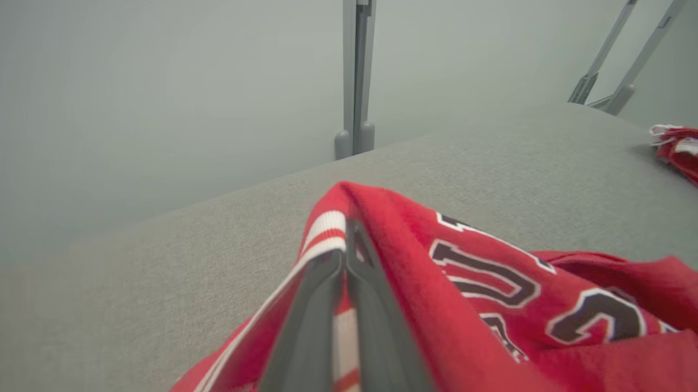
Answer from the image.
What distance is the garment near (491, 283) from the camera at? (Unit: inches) 5.4 inches.
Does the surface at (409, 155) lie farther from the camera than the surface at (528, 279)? Yes.
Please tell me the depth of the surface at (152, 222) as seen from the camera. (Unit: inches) 11.4 inches.
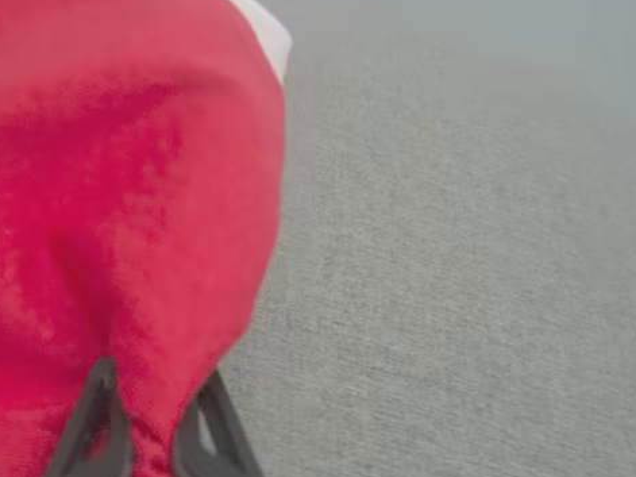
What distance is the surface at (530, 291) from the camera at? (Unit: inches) 9.7 inches.
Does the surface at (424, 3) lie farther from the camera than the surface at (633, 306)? Yes.
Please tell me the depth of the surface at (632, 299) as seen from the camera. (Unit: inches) 10.8 inches.
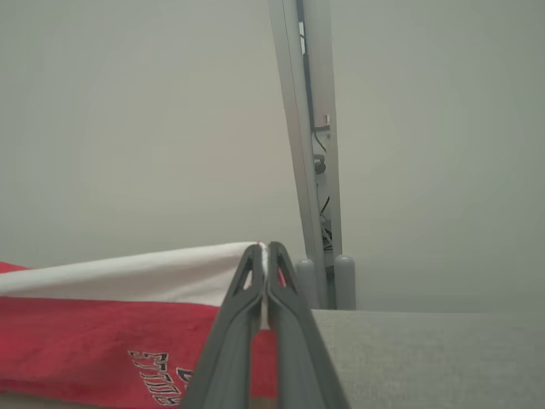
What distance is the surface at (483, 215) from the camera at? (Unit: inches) 18.0 inches.
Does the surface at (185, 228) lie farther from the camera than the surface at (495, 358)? Yes.
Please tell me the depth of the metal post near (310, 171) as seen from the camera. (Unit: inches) 19.3 inches.
